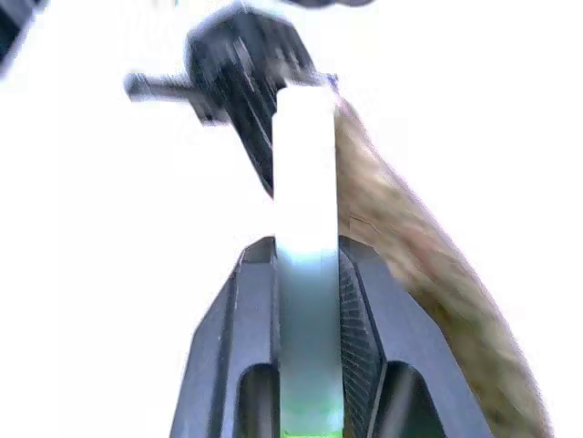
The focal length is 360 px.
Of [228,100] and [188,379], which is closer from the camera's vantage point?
[188,379]

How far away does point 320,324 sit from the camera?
3.28 inches

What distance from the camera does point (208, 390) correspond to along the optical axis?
58 mm

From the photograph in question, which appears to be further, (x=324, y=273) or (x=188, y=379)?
(x=324, y=273)

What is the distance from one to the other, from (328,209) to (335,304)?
0.074ft

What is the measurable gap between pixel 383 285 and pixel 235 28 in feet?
0.45

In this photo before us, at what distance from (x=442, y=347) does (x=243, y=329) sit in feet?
0.11

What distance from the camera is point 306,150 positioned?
0.09 metres

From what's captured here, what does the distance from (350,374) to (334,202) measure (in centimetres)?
4.0

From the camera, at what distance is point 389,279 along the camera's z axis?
0.07 metres

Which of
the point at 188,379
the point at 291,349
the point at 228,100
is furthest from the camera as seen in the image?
the point at 228,100

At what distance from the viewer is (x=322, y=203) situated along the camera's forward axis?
8.8cm

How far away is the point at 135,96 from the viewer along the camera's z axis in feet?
0.53

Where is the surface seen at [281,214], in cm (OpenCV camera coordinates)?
(-0.1, -0.1, 8.6)

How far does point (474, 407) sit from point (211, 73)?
0.16 meters

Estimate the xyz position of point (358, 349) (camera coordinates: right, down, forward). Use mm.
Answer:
(14, 25, 69)

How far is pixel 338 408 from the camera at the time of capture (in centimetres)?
8.2

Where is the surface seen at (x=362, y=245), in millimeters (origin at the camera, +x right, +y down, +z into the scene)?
(18, 6, 84)

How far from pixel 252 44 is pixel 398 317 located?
138 millimetres

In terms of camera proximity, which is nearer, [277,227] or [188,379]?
[188,379]

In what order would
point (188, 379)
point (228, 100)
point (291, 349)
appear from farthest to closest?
point (228, 100), point (291, 349), point (188, 379)

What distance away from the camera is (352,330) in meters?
0.07

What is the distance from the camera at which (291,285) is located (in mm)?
83
